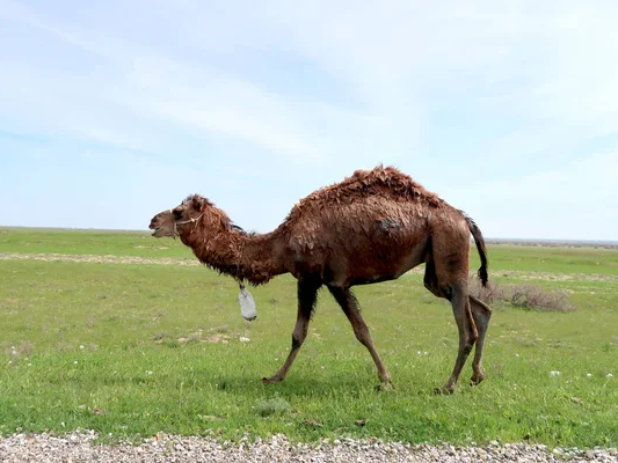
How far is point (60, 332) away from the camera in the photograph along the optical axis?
19.3m

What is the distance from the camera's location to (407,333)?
21.2 metres

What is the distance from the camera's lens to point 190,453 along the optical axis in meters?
5.50

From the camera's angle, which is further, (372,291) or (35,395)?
(372,291)

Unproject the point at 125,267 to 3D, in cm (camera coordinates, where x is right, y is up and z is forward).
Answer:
(-1543, -308, 4419)

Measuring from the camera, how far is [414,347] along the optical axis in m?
17.9

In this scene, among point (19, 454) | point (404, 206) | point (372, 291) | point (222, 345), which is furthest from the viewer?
point (372, 291)

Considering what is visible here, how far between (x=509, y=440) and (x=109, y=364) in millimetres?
7173

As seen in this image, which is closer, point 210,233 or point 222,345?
point 210,233

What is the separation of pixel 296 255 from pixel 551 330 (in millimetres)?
18656

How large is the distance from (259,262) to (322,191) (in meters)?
1.52

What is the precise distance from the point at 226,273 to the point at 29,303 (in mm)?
21433

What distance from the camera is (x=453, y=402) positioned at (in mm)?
7220

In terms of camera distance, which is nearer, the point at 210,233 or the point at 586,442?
the point at 586,442

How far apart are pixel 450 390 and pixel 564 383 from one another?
2318mm

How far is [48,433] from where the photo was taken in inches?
233

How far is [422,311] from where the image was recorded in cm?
2695

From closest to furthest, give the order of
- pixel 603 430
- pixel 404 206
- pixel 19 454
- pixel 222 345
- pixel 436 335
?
pixel 19 454
pixel 603 430
pixel 404 206
pixel 222 345
pixel 436 335

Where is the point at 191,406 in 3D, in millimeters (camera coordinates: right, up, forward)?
(-1522, -2283, 6839)

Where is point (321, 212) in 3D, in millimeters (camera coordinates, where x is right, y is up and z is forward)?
(194, 292, 8133)

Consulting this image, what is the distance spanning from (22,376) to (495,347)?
46.8ft

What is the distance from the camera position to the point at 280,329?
21.0 meters

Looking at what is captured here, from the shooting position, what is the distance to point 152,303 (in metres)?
27.4
